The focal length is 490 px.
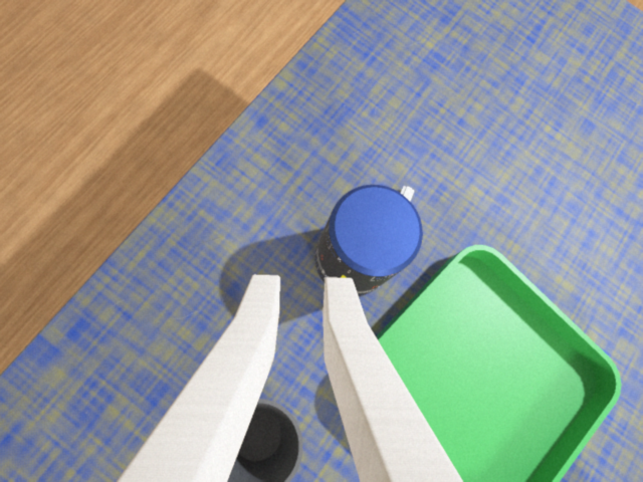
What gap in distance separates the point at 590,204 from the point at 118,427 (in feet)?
1.691

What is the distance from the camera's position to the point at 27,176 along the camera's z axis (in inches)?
46.13

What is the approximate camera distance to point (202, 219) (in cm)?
47.2

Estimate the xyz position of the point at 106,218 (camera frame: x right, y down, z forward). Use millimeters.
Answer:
(-511, -54, 1169)

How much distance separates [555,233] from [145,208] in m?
0.952

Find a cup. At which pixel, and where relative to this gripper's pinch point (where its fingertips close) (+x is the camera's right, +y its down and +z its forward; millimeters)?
(268, 446), offset (-40, 162, 290)

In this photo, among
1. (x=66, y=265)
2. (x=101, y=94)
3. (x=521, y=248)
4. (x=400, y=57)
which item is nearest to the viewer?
(x=521, y=248)

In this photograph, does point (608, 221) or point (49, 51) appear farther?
point (49, 51)

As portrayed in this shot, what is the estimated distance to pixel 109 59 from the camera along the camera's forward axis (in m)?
1.276

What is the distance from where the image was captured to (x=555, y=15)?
59.0cm

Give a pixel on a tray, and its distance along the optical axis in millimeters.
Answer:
(499, 371), 466 millimeters

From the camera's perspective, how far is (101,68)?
1267mm

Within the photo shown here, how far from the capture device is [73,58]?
1.264m

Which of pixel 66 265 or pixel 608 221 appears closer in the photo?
pixel 608 221

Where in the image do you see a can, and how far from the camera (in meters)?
[369,237], 0.372 meters

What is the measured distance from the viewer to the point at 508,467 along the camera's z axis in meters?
0.444

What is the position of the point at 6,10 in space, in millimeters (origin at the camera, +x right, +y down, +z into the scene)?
(-820, -600, 1276)

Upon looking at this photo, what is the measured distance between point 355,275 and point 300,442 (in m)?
0.130

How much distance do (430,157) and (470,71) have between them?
12.0cm

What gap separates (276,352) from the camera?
44.9 centimetres
